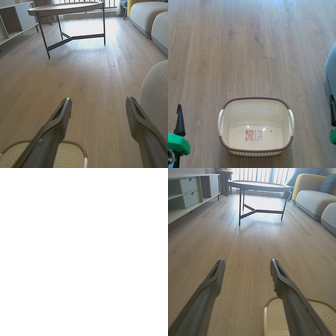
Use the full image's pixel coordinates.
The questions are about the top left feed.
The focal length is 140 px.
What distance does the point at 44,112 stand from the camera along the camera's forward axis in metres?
0.825

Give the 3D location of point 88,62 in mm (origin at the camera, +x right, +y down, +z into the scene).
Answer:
(43, -209, 1291)

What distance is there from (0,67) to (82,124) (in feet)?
3.946

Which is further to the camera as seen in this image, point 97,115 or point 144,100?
point 97,115

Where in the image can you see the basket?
(70, 156)

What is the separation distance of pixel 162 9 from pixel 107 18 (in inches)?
68.50

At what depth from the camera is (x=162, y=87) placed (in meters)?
0.371

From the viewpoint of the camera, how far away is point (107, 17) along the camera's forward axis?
301.1 centimetres

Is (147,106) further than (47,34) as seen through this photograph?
No

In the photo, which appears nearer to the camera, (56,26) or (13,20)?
(13,20)

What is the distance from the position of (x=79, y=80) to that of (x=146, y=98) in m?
0.658

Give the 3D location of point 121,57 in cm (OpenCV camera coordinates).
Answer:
(36.3, -25.2, 126.6)

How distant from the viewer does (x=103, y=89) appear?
3.007ft

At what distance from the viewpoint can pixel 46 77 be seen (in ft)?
3.806

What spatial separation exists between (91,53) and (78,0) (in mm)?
2415

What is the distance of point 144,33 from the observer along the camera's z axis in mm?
1597

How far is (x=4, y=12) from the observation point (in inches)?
73.24

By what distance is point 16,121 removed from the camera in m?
0.798
